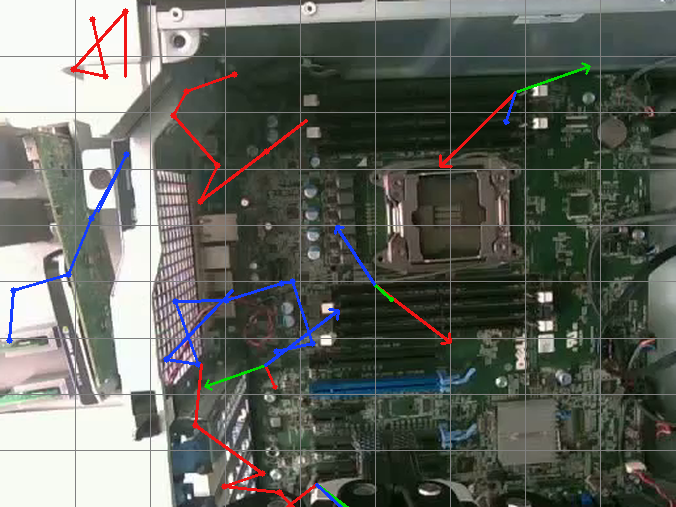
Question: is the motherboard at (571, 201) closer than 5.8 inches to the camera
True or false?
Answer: False

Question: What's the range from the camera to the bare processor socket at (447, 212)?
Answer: 14 inches

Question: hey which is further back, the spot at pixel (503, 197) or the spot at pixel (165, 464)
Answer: The spot at pixel (503, 197)

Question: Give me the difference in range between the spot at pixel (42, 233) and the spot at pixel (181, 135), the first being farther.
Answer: 4 inches

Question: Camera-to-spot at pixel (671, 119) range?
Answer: 14 inches

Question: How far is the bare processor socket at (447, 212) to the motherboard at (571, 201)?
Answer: 3 inches

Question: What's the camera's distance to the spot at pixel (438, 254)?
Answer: 14 inches

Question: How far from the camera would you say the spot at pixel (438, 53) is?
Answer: 11 inches

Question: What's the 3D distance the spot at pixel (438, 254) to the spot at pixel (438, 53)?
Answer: 5 inches

